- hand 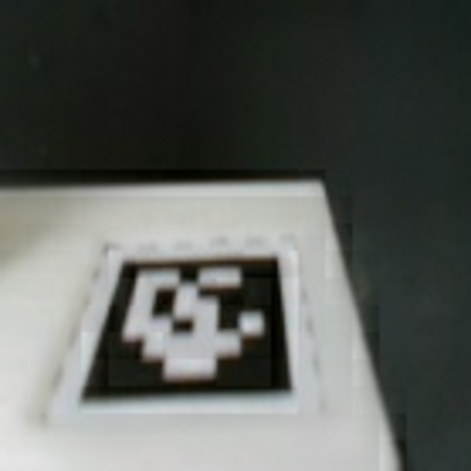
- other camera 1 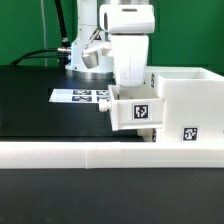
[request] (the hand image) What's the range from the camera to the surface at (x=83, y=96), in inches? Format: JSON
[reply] {"estimate_in": 5.3}
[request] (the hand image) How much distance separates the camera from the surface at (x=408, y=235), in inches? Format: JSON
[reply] {"estimate_in": 5.6}
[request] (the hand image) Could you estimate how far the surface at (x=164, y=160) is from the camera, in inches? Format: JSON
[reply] {"estimate_in": 5.4}
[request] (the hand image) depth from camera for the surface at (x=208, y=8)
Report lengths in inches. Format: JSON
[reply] {"estimate_in": 5.0}
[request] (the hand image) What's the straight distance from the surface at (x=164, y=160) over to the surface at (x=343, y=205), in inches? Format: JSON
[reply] {"estimate_in": 1.9}
